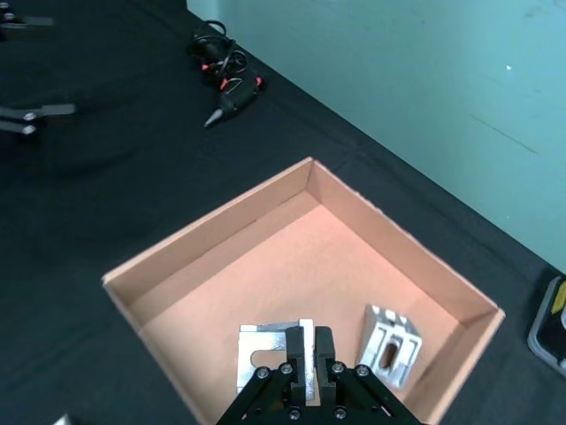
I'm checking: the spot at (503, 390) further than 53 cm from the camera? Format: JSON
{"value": false}

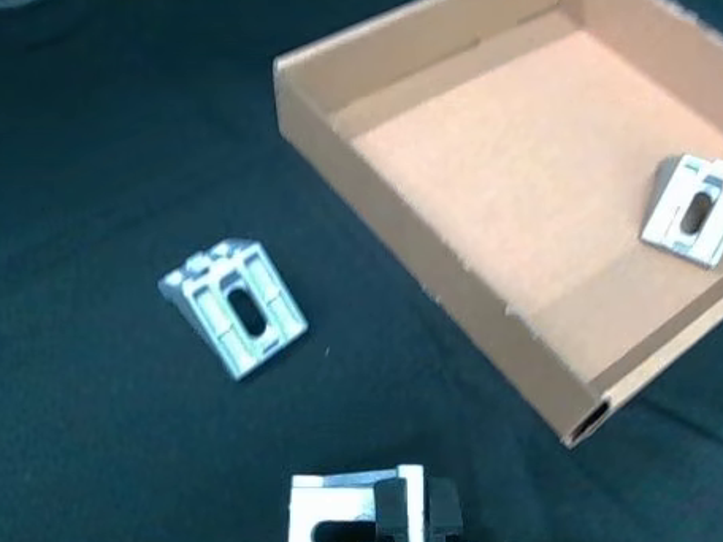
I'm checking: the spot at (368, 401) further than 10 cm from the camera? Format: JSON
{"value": true}

